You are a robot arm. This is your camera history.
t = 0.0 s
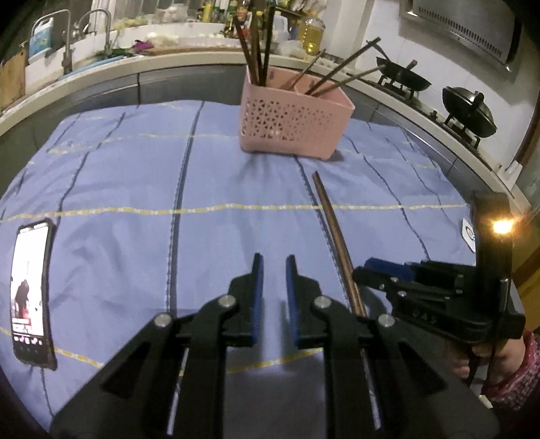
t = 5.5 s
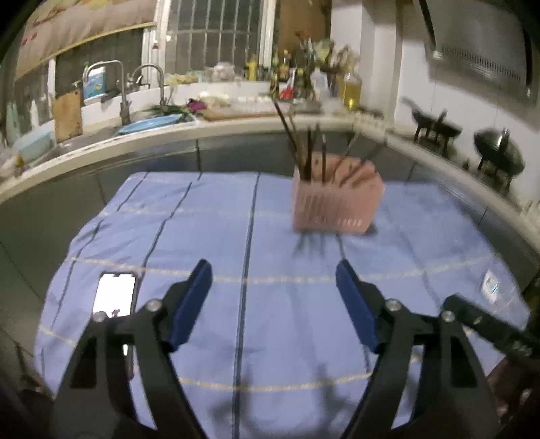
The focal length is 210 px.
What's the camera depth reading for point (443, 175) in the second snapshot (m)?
0.601 m
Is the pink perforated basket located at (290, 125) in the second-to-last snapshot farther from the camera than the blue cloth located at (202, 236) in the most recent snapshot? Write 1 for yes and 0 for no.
0
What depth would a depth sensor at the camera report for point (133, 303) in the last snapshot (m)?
0.222 m
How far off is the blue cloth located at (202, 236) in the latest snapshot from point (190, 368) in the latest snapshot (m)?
0.223 m
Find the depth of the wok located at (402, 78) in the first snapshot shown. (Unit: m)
0.660 m
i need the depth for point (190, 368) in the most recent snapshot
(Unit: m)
0.177 m
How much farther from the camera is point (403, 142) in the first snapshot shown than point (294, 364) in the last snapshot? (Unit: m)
0.343 m
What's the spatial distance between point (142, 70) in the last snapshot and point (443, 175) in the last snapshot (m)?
1.556 m
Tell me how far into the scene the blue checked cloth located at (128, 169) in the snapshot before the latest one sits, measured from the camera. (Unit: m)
0.218 m
